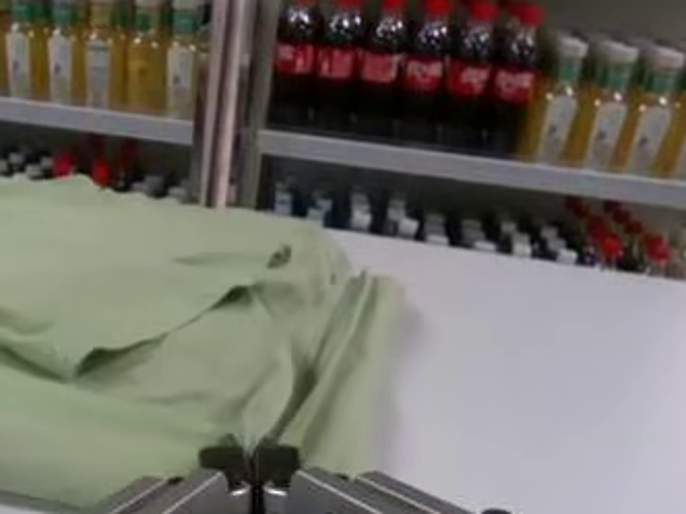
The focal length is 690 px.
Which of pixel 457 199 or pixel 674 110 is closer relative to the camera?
pixel 674 110

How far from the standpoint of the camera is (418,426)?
287 mm

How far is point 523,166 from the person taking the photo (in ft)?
3.833

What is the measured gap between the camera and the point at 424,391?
313 mm

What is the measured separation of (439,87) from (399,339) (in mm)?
870

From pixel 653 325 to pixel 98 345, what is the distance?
12.61 inches

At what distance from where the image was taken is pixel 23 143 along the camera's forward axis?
1.407 meters

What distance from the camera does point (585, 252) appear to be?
1.274m

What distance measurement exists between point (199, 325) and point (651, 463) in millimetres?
199

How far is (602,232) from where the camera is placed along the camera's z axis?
1318mm

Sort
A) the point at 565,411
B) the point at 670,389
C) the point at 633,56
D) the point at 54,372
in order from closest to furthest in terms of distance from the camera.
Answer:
the point at 54,372 < the point at 565,411 < the point at 670,389 < the point at 633,56

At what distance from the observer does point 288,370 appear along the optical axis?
0.961ft

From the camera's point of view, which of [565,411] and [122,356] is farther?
[565,411]

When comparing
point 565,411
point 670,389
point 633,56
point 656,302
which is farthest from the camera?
point 633,56

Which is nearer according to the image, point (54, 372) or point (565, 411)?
point (54, 372)

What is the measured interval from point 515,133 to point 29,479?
108.5 centimetres

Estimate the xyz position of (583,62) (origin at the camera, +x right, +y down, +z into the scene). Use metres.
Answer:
(0.371, -0.303, 1.177)

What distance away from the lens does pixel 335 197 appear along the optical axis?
1383 mm

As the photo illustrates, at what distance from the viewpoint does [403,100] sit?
3.850 feet

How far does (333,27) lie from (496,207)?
0.515m

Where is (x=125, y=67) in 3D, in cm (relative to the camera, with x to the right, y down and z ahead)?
(-37.6, -32.6, 115.8)

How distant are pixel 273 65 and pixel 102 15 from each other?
30.0 centimetres

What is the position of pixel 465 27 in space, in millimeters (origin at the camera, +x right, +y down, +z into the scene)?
(185, -356, 1145)
